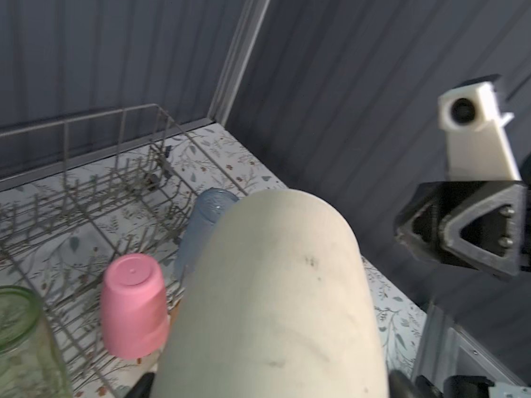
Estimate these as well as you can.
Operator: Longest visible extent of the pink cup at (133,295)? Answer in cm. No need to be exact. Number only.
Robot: 12
